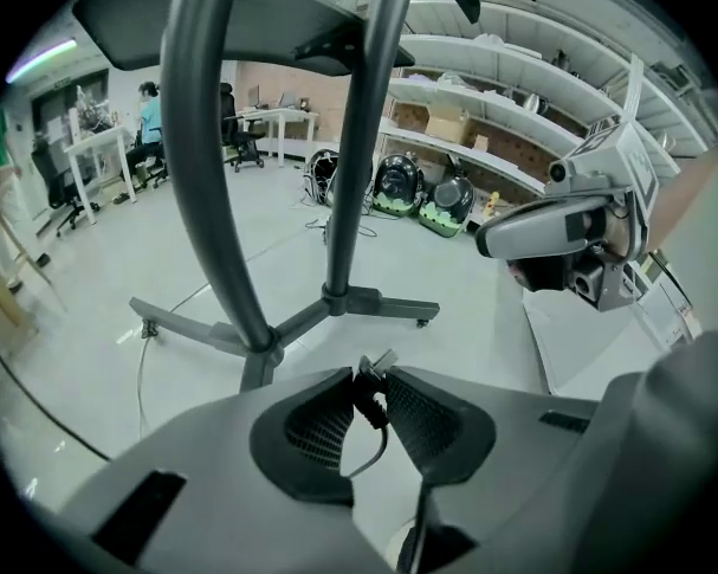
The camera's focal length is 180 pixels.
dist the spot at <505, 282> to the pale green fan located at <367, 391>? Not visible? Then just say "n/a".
n/a

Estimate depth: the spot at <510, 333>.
Roughly 588 mm

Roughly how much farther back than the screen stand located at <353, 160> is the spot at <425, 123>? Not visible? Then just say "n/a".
Roughly 1190 mm

